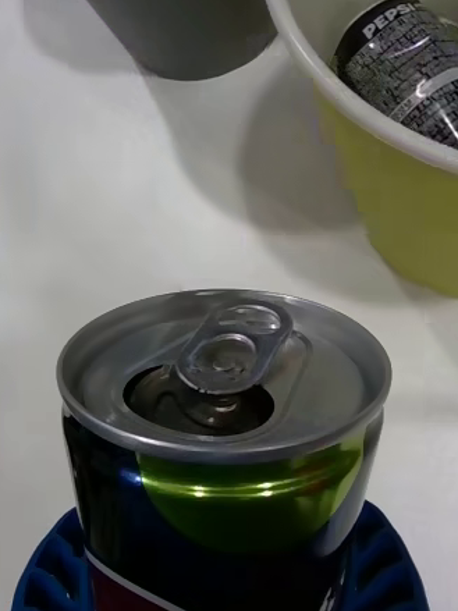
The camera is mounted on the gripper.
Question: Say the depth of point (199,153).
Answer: About 17.0 in.

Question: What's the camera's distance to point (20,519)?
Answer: About 15.5 in.

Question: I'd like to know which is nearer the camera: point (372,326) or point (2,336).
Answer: Point (372,326).

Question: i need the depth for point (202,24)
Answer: About 15.4 in.

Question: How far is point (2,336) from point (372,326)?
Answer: About 11.3 in.

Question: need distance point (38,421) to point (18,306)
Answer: About 3.7 in.

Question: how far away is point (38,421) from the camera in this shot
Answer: About 16.1 in.

